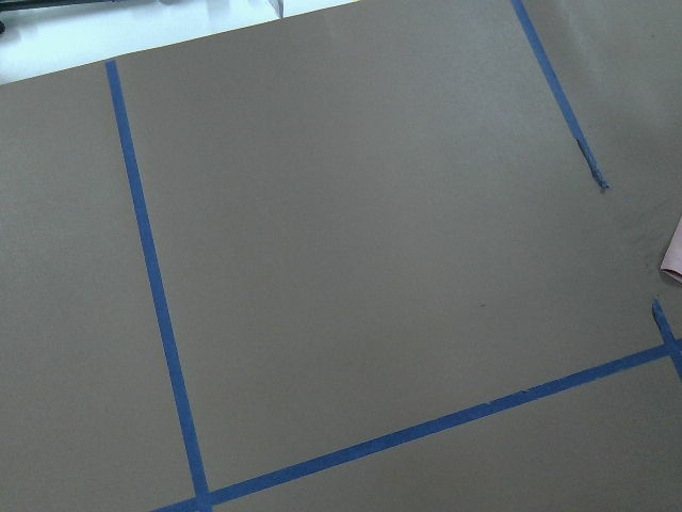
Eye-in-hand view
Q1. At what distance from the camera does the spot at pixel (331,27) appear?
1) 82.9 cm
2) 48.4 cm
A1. 2) 48.4 cm

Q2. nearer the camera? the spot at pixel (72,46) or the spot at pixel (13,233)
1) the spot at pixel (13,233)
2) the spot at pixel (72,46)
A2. 1) the spot at pixel (13,233)

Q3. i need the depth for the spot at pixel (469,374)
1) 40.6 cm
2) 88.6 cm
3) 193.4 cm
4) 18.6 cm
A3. 1) 40.6 cm

